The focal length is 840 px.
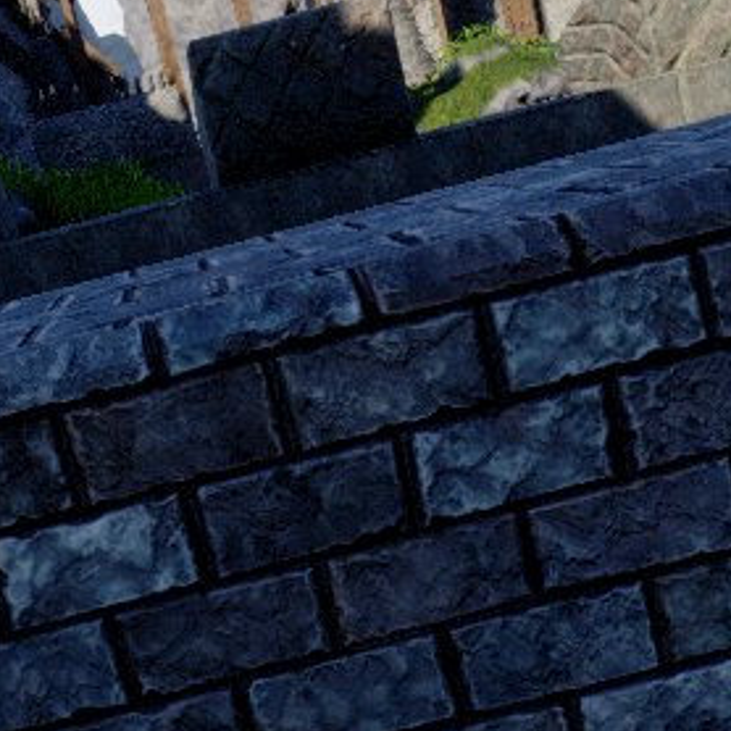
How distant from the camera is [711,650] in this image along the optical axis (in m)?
1.76

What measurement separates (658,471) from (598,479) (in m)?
0.11

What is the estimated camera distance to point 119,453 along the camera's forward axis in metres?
1.42

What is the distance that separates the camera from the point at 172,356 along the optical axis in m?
1.40

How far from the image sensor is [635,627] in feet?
5.62

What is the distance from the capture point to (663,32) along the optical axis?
19.5 feet

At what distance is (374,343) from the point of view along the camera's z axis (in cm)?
148

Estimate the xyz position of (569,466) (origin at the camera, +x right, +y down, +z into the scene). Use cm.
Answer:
(33, 17, 161)

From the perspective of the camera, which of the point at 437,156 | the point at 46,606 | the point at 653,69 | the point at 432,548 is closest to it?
the point at 46,606

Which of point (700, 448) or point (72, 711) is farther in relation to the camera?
point (700, 448)

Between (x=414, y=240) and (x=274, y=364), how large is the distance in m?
0.39

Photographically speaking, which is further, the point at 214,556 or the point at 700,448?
the point at 700,448

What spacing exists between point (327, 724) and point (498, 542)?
1.48ft

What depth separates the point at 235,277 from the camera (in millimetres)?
1689

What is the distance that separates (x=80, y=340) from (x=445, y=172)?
4.41m

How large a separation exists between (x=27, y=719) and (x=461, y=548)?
0.83 meters

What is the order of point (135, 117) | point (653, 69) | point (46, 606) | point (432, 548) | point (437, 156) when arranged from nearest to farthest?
point (46, 606) < point (432, 548) < point (437, 156) < point (653, 69) < point (135, 117)

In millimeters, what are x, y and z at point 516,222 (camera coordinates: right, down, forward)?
(254, -263, 1569)

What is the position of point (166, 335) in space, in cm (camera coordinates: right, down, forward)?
(-34, -5, 141)

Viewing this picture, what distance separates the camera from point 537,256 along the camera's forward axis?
151 cm

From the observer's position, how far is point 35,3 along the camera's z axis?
44.0 m

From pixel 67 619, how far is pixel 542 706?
876 mm

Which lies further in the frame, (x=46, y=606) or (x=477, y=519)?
(x=477, y=519)
